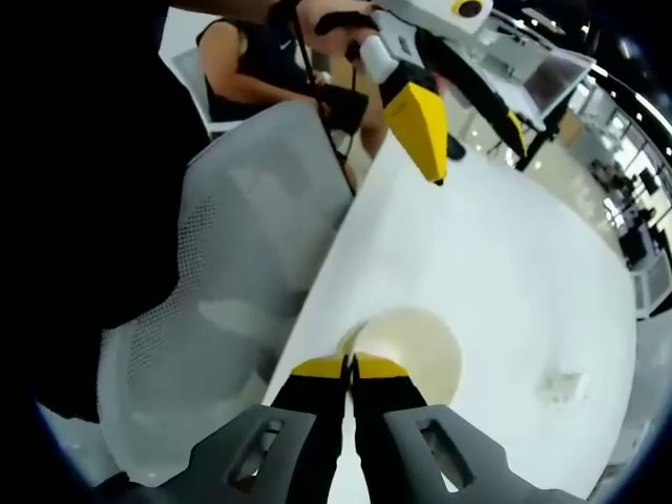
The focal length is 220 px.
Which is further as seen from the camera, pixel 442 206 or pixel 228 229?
pixel 442 206

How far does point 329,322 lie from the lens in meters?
0.243

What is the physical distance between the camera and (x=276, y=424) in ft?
0.164

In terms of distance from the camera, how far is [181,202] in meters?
0.141

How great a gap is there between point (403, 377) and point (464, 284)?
0.236 m

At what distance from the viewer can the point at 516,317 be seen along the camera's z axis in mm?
253

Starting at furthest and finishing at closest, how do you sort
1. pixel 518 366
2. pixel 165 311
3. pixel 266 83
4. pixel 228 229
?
pixel 266 83 > pixel 518 366 > pixel 228 229 > pixel 165 311

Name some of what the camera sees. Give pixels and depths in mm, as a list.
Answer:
- cup (412,352): 125 mm
- counter (504,252): 300 mm

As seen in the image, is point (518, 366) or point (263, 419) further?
point (518, 366)

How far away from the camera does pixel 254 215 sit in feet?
0.684

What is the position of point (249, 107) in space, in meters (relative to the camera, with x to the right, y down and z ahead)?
(-0.322, -0.486, 0.561)

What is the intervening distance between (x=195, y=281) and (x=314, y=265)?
157 millimetres

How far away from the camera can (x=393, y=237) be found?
0.297 metres

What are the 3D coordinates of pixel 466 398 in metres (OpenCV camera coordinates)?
(0.148, 0.177, 0.205)

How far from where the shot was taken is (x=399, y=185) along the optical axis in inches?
13.47

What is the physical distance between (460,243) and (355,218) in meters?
0.160

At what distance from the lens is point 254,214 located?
208mm

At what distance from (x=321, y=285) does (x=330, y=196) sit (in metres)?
0.117
